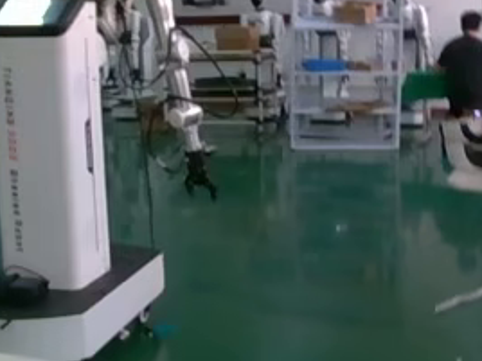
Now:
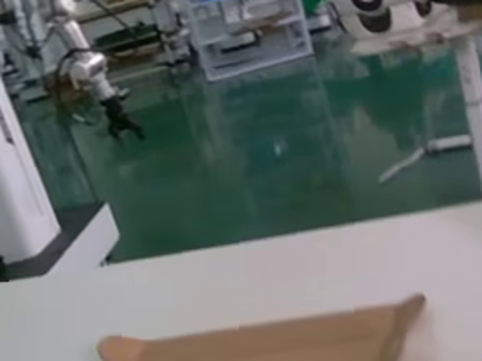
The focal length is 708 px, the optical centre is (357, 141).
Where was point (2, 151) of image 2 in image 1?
[80, 180]
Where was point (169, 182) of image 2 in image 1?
[227, 241]
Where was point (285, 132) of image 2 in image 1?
[350, 217]
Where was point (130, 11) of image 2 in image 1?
[236, 62]
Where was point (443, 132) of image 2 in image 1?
out of view
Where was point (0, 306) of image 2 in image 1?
out of view
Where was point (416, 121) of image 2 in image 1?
out of view
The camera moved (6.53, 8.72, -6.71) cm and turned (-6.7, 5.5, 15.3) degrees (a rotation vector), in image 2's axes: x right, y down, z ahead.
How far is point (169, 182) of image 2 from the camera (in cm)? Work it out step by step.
Match in image 1: (227, 241)
Lens distortion: small
Corrected for the turn = (227, 241) rotated by (6.7, -5.5, -15.3) degrees = (179, 200)
Disparity in y = 200 − 182 = 18 px
Pixels from centre = 200 − 141 = 59 px
Depth = (focal length × move down − pixels from centre × move ahead) ÷ disparity = (708 × 8.72 − 59 × (-6.71)) ÷ 18 = (6173.76 − (-395.89)) ÷ 18 = 6569.65 ÷ 18 = 365.0 cm
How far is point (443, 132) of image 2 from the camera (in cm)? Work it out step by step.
Match in image 1: out of view, so can't triangulate
Depth ≈ 331.0 cm
